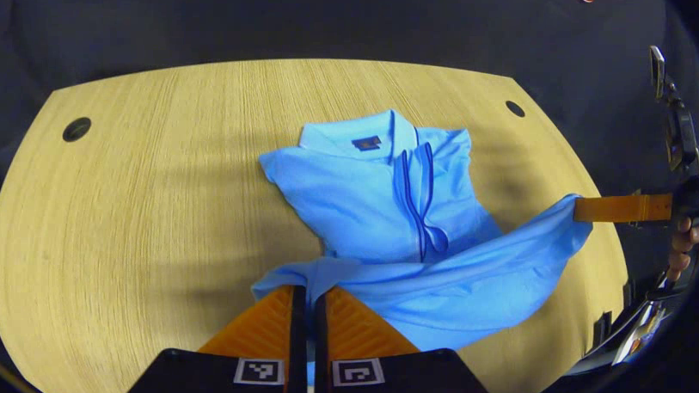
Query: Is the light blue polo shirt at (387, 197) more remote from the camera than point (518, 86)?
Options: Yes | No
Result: No
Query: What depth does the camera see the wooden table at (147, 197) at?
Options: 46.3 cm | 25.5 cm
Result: 25.5 cm
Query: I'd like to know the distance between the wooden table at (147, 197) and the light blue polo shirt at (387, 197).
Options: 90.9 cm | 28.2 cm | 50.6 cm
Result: 28.2 cm
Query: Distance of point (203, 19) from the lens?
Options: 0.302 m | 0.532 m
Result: 0.302 m
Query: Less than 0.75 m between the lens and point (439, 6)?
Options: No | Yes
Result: Yes
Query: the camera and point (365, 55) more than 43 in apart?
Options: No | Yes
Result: No
